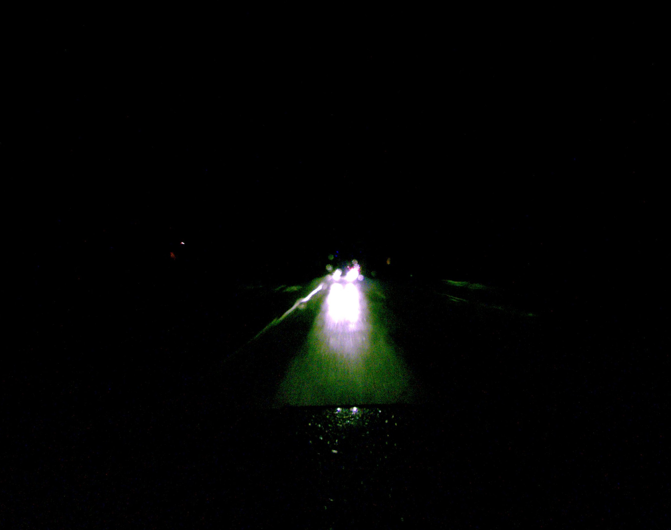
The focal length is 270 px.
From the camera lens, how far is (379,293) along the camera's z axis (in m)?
16.1

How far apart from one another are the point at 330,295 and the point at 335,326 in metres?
8.31

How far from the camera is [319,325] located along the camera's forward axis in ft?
25.2

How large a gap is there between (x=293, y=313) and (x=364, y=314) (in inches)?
101

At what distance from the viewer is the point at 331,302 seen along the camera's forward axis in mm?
12834

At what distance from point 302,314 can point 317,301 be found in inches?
142

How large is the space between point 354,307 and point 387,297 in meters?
3.44

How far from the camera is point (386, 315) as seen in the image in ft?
29.3

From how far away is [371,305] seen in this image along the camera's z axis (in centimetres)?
1109

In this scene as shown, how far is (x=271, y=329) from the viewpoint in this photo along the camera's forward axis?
706 cm

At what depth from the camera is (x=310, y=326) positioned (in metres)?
7.73

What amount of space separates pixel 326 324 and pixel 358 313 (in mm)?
1970

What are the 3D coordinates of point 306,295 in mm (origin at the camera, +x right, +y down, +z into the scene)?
(-1593, 1662, 14829)

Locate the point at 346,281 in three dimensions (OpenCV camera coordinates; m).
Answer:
(1.10, 1.67, 27.94)

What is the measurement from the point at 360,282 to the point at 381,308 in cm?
1595

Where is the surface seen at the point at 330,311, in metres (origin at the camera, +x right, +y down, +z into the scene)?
(-0.20, 1.74, 10.02)

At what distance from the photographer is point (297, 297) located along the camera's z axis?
13.8 m

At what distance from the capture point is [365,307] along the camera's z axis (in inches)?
426
